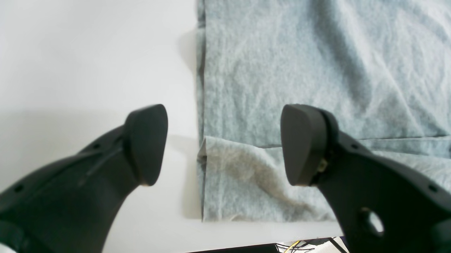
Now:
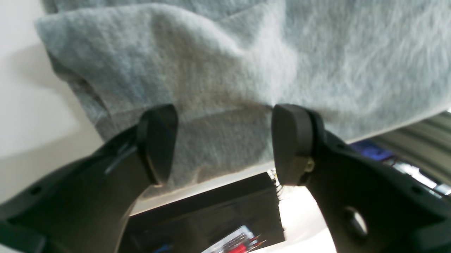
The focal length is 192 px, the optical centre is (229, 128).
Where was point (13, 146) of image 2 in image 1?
[186, 198]
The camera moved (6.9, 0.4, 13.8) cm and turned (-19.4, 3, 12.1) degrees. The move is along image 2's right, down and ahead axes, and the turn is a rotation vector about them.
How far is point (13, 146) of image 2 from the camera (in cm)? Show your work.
Match in image 1: (186, 198)
Lens distortion: too large to triangulate
Depth ~ 10.6 cm
